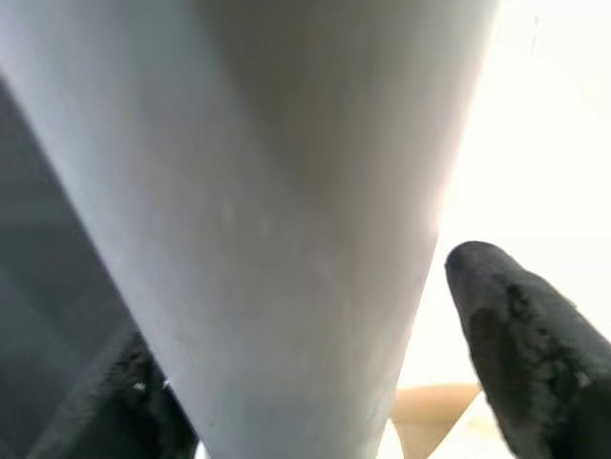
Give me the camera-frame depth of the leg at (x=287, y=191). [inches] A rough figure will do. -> About 2 inches.
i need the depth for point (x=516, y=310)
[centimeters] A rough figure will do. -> About 7 centimeters.
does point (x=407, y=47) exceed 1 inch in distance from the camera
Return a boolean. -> True
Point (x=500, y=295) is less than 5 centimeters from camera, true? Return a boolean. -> False
